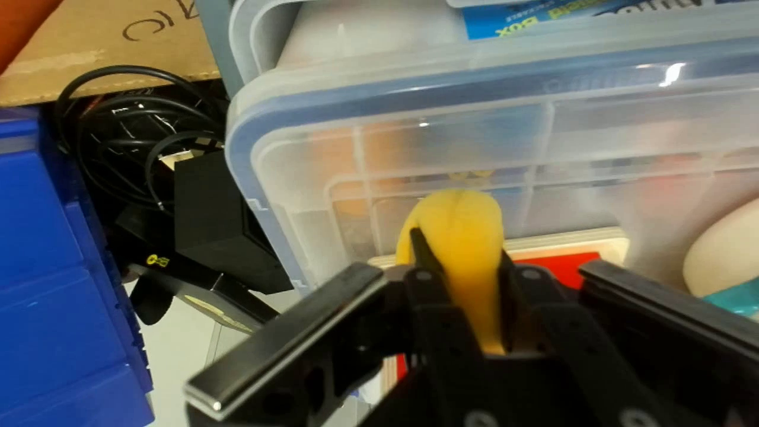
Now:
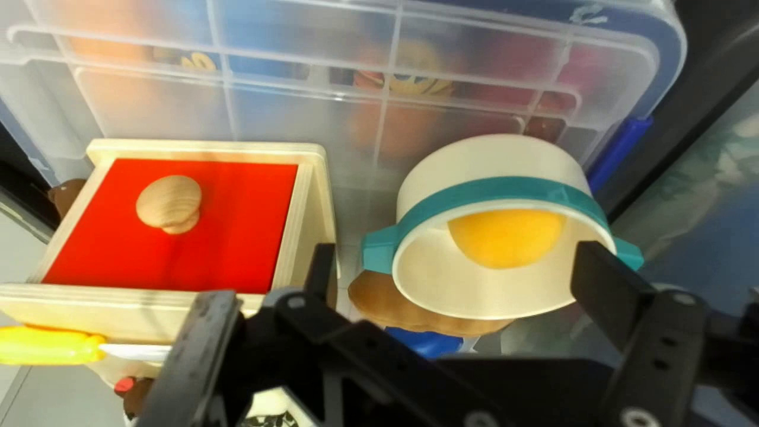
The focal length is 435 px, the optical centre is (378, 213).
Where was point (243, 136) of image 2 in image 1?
[527, 232]
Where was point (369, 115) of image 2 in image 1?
[681, 190]
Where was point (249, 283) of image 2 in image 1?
hidden
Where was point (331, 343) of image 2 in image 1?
on the gripper
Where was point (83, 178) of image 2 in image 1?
hidden
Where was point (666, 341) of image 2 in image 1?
on the gripper
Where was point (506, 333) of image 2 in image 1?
hidden
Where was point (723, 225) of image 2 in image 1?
out of view
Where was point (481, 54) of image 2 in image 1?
out of view
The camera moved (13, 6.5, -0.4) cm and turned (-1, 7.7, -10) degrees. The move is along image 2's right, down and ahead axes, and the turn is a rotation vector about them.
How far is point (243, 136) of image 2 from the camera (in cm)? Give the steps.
Same point in image 1: (527, 232)
Lens distortion: small
With the camera's turn undone = (527, 232) rotated by (1, -7.7, 10) degrees = (460, 244)
Parallax in x = 460 - 243 = 217 px
Pixels from centre = 460 - 378 = 82 px
Depth = (focal length * move right - pixels from centre * move ahead) / parallax = (435 * 13 - 82 * (-0.4)) / 217 = (5655 - (-32.8)) / 217 = 5687.8 / 217 = 26.2 cm
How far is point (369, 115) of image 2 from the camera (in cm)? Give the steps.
Same point in image 1: (681, 190)
Lens distortion: small
With the camera's turn undone = (681, 190) rotated by (1, -7.7, 10) degrees = (601, 229)
Parallax in x = 601 - 369 = 232 px
Pixels from centre = 601 - 378 = 223 px
Depth = (focal length * move right - pixels from centre * move ahead) / parallax = (435 * 13 - 223 * (-0.4)) / 232 = (5655 - (-89.2)) / 232 = 5744.2 / 232 = 24.8 cm
